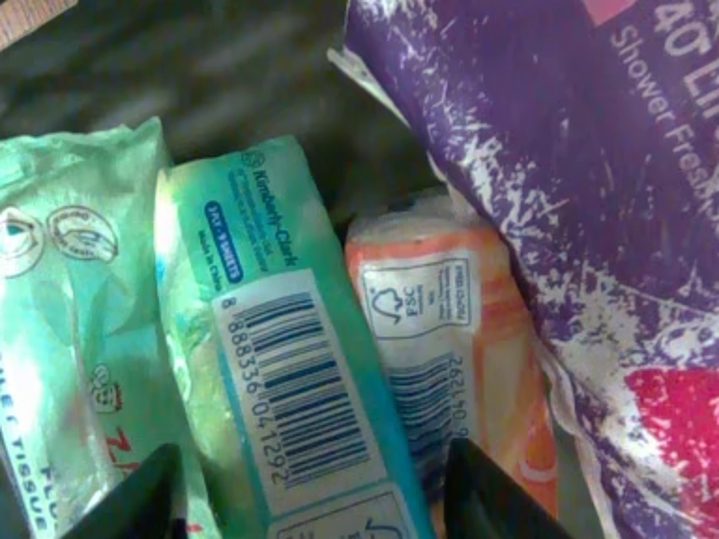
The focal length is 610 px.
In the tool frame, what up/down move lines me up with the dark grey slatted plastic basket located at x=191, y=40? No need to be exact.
Up by 6 cm.

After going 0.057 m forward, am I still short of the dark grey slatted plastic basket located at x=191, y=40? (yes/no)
Yes.

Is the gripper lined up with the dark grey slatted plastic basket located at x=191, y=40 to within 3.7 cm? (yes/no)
No.

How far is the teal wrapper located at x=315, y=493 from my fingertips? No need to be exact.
1 cm.

